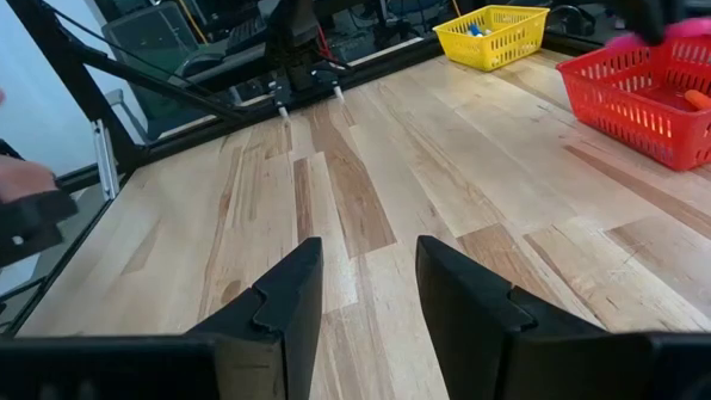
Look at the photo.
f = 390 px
sideways alignment to the red basket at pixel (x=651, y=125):
right by 23.2 centimeters
remaining gripper advance to the red basket:
19.6 centimeters
